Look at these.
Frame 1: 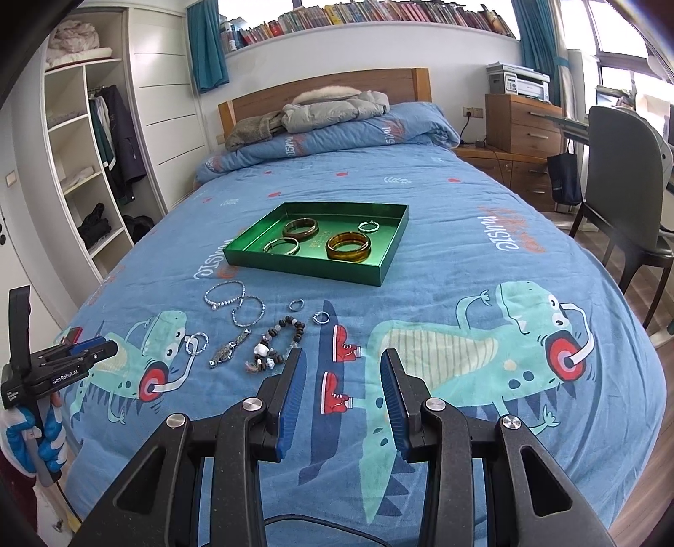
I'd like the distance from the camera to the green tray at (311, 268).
Roughly 15.2 in.
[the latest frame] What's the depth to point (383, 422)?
I'd say 8.6 in.
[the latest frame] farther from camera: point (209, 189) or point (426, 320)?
Point (209, 189) is the more distant one.
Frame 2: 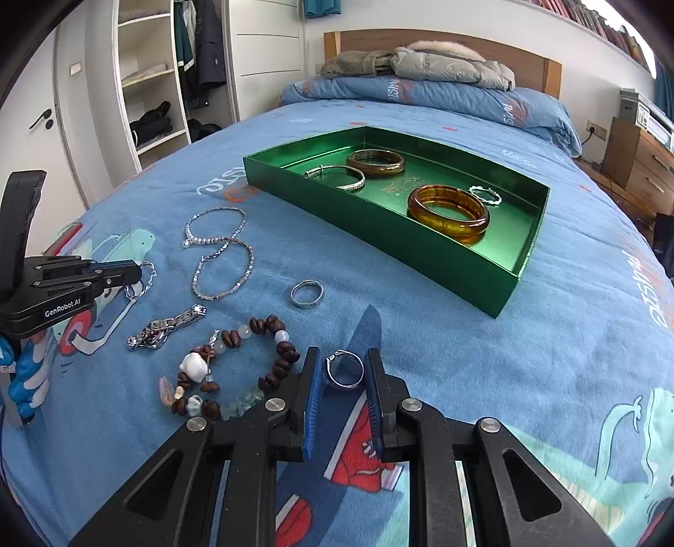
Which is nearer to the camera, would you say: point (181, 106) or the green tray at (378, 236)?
Should be the green tray at (378, 236).
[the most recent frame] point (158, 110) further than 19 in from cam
Yes
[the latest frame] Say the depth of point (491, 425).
The camera is 2.5 in from point (491, 425).
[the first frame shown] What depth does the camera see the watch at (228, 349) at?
I'd say 12.3 in.
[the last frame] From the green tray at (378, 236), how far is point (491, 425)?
~5.5 in
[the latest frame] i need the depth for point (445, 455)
About 2.1 in from the camera.
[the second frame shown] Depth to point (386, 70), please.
The camera is 36.7 in from point (386, 70).
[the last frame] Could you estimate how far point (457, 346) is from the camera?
Depth: 5.1 in.
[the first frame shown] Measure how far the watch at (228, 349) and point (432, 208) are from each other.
It's about 19.4 in.
